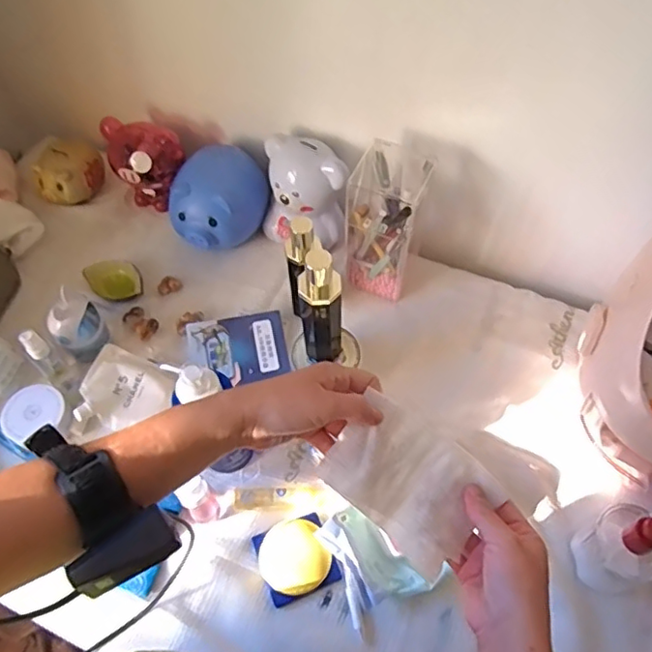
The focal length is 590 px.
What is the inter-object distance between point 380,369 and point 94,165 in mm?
544

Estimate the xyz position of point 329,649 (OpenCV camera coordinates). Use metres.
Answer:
(0.004, 0.341, 0.626)

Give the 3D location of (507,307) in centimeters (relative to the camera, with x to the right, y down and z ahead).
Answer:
(26.3, -2.7, 86.0)

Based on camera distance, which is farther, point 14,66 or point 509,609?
point 14,66

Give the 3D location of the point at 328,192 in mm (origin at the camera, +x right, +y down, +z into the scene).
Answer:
(3, -183, 814)

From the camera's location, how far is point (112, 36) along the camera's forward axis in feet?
3.682

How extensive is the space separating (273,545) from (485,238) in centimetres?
51.5

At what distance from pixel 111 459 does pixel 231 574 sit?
1.062ft

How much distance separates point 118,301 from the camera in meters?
0.853

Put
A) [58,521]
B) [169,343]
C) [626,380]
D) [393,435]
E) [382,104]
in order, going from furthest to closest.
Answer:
[382,104] → [169,343] → [626,380] → [393,435] → [58,521]

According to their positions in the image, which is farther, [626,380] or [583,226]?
[583,226]

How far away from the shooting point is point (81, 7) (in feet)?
3.488

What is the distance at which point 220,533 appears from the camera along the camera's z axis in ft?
2.259

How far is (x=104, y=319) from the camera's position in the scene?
819mm

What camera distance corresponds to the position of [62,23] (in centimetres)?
105.5

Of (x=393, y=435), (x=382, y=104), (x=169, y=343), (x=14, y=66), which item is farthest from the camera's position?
(x=382, y=104)

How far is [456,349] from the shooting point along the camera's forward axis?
0.827 meters

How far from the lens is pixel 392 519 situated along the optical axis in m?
0.475

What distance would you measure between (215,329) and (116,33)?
688 mm

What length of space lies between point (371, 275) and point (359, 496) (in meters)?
0.423

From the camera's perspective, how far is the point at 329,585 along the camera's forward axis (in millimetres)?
660

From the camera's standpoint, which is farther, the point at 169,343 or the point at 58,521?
the point at 169,343

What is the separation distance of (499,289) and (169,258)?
500 mm
